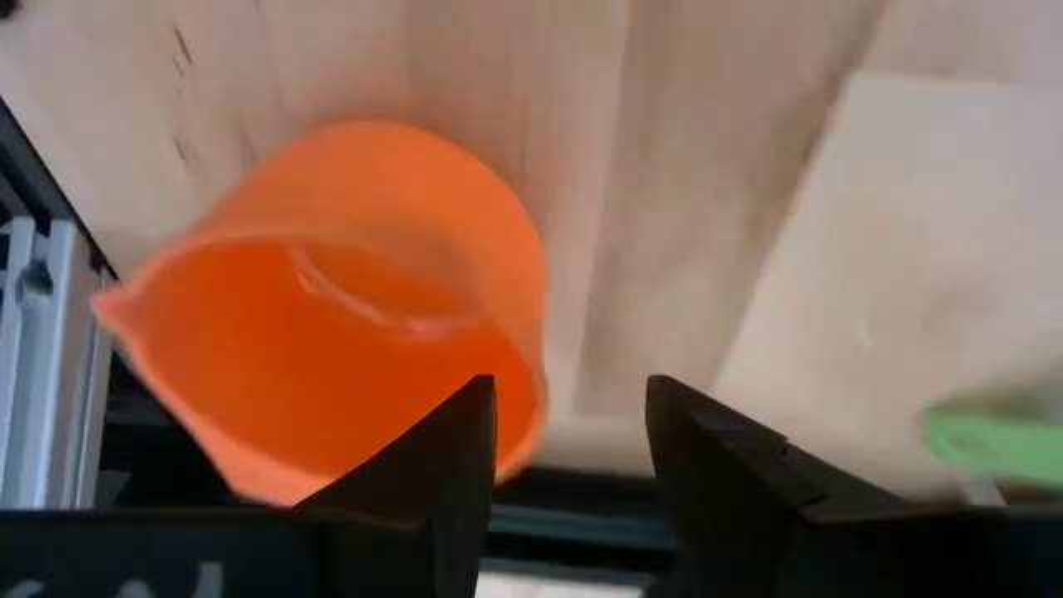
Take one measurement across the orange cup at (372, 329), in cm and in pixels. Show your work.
True span ≈ 9.4 cm
Edge pixels: (210, 458), (524, 209)
Apparent span = √((524 − 210)² + (458 − 209)²) = 401 px
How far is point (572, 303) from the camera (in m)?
0.16
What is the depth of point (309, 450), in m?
0.13
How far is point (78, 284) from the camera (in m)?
0.16
